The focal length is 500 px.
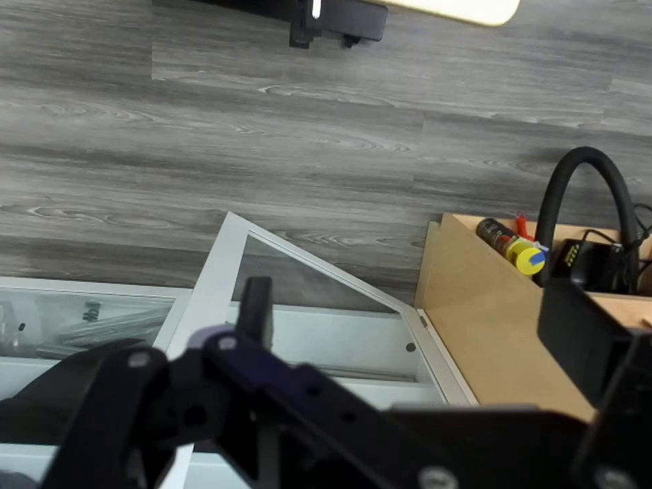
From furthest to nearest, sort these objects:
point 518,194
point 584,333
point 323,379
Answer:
1. point 518,194
2. point 584,333
3. point 323,379

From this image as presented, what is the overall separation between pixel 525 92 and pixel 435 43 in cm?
30.3

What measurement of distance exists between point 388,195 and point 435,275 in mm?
278

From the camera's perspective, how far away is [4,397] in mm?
1044

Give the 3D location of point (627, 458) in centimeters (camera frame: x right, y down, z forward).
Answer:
(4.5, 3.2, 7.5)

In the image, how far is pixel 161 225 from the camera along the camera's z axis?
149.2cm

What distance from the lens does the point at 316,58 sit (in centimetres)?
138.0

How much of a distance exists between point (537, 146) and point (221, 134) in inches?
36.68

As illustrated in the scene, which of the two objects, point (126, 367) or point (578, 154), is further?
point (578, 154)

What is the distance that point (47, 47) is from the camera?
4.333 ft

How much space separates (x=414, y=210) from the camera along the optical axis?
1534 mm

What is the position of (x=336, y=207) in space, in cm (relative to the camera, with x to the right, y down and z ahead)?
(3.1, -11.3, 151.4)

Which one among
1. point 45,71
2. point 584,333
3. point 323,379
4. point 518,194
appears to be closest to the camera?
point 323,379

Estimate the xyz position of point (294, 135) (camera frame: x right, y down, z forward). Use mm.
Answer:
(-92, -316, 1440)

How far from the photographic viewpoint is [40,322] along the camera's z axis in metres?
1.350

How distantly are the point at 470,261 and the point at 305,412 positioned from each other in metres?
1.248

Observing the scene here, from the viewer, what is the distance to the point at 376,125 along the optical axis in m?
1.448

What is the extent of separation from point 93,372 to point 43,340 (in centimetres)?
42.0

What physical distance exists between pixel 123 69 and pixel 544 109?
1197mm

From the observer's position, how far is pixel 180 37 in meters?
1.336

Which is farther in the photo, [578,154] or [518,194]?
[518,194]

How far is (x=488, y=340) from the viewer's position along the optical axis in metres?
1.139
